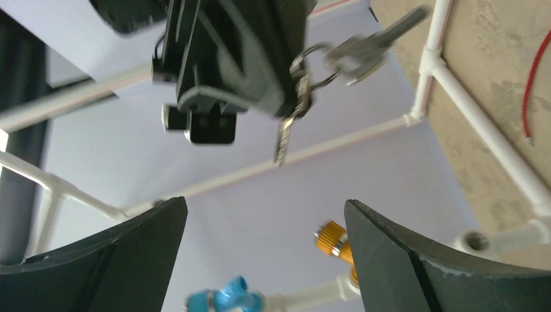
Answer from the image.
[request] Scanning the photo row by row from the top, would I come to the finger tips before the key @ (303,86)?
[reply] No.
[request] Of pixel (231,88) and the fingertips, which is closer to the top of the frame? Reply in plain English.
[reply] Pixel (231,88) is nearer the top of the frame than the fingertips.
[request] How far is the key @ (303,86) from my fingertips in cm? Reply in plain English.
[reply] The separation between the fingertips and the key @ (303,86) measures 6.6 cm.
